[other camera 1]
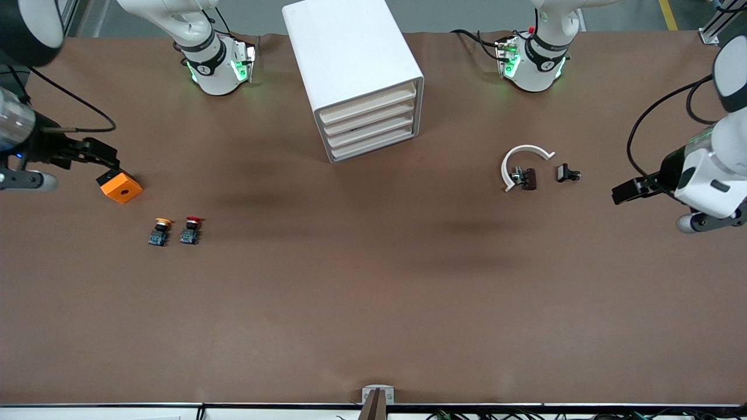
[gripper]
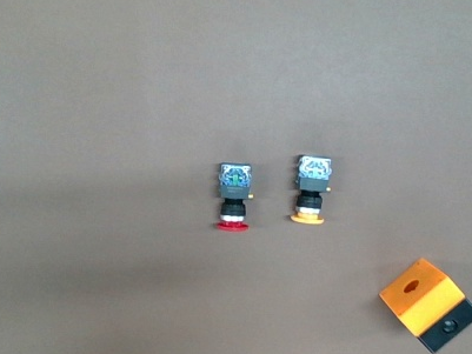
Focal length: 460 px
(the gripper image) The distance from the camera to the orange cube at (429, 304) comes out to 20 inches.
